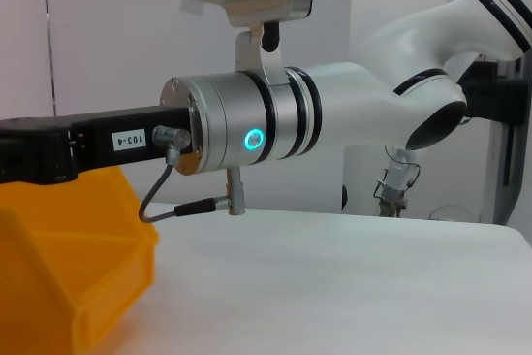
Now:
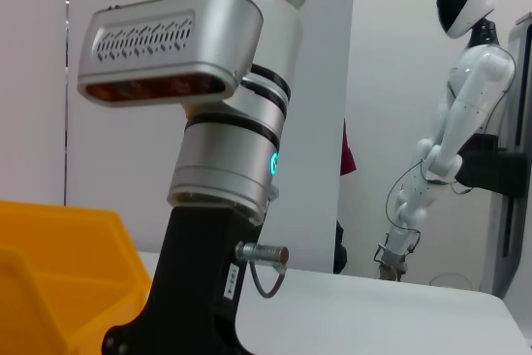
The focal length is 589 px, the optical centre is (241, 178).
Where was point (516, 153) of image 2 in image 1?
[515, 80]
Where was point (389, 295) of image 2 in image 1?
[401, 233]
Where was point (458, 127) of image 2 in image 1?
[457, 56]
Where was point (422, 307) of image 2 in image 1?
[437, 244]
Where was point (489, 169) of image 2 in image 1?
[489, 98]
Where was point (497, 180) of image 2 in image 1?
[497, 109]
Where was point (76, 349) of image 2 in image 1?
[84, 313]
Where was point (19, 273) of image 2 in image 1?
[16, 235]
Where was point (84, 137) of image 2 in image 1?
[73, 85]
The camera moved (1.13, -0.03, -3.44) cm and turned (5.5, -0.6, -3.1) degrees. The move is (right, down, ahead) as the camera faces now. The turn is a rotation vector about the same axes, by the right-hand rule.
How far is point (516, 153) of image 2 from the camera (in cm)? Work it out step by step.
Match in image 1: (515, 80)
Lens distortion: small
Without the rotation = (515, 80) rotated by (-5.5, 0.6, 3.1) degrees = (523, 152)
Parallax in x = 523 − 516 = 7 px, too small to triangulate
Depth by eye ≈ 188.3 cm
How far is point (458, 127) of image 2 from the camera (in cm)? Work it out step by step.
Match in image 1: (457, 56)
Lens distortion: small
Without the rotation = (457, 56) rotated by (-5.5, 0.6, 3.1) degrees = (466, 125)
Parallax in x = 466 − 458 = 8 px, too small to triangulate
Depth by eye ≈ 181.5 cm
